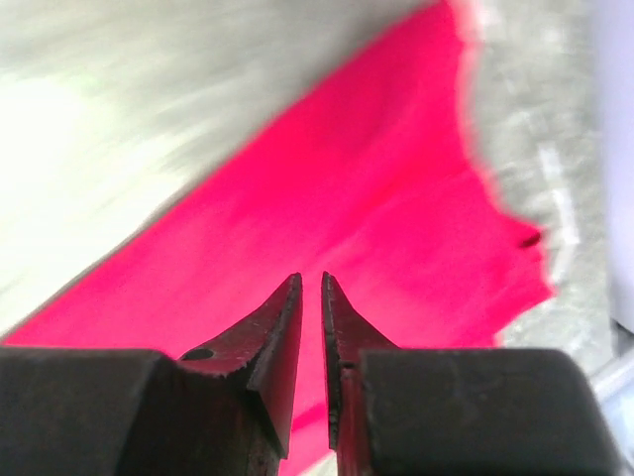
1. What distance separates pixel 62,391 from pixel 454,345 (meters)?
0.307
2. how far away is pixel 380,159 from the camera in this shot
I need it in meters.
0.207
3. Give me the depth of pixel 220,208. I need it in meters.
0.190
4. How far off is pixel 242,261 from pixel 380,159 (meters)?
0.091
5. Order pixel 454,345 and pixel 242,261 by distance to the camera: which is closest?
pixel 242,261
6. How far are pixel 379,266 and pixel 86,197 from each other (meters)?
0.160
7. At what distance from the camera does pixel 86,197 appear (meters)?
0.168
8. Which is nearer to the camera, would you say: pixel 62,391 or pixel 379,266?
pixel 62,391
